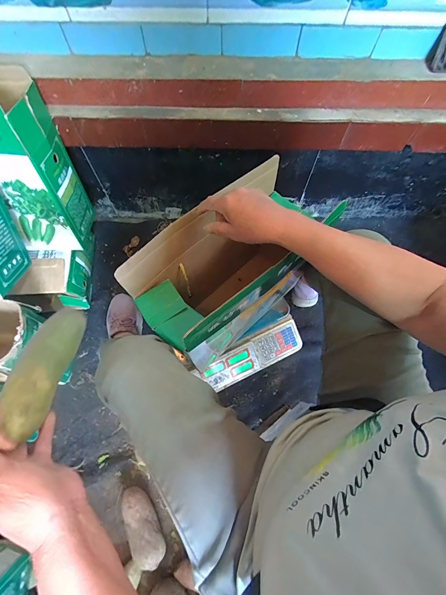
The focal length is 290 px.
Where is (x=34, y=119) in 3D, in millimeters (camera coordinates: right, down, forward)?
(-347, -327, 526)

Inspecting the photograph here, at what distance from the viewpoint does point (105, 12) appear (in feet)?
1.587

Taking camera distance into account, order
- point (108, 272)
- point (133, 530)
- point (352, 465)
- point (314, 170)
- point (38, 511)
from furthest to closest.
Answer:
point (108, 272), point (314, 170), point (133, 530), point (352, 465), point (38, 511)

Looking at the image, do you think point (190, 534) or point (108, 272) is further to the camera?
point (108, 272)

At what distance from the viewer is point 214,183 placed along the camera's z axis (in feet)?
2.697

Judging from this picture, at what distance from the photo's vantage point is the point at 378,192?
2.763ft

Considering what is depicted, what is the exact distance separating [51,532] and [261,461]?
292 mm

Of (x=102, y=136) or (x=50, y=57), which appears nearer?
(x=50, y=57)

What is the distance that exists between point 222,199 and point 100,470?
0.701m

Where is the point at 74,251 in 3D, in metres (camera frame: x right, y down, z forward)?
(-0.393, -0.122, 0.758)

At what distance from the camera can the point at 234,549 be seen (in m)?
0.336

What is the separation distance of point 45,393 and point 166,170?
0.635 metres

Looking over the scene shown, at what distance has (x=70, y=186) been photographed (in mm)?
659

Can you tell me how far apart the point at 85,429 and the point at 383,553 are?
0.743 metres

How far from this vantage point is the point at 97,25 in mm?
502

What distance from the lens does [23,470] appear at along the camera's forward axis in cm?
24.1

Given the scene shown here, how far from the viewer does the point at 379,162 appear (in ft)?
2.407

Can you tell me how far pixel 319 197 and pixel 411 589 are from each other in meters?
0.873

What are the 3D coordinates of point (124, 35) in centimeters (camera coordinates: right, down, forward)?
(-17.8, -47.1, 51.5)

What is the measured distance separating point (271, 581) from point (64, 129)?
2.612ft

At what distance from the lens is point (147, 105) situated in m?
0.586

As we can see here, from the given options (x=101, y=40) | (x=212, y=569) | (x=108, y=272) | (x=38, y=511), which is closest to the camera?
(x=38, y=511)
